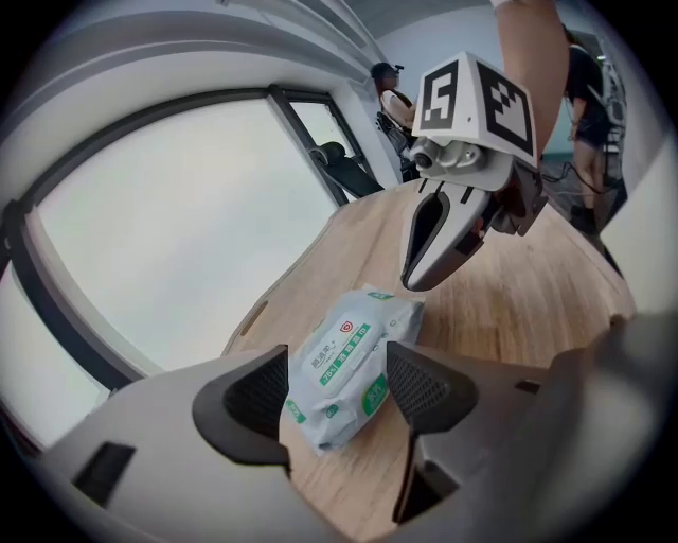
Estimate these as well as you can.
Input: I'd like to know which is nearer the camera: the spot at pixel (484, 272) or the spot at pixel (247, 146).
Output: The spot at pixel (484, 272)
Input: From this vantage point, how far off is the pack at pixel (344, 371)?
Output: Around 13.8 centimetres
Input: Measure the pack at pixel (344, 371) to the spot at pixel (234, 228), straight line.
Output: Around 83.2 centimetres
